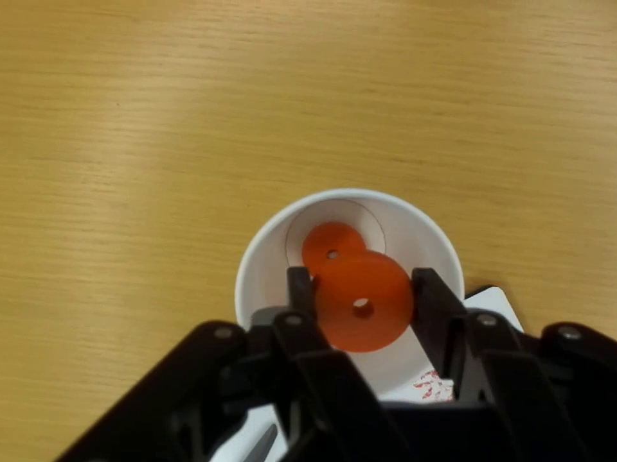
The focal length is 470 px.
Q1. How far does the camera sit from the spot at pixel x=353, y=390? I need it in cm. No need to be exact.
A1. 9 cm

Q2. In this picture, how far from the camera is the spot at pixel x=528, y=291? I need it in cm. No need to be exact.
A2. 30 cm

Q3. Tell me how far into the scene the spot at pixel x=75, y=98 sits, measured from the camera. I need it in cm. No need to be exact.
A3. 28 cm

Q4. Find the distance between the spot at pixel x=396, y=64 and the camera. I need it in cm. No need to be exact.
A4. 28 cm

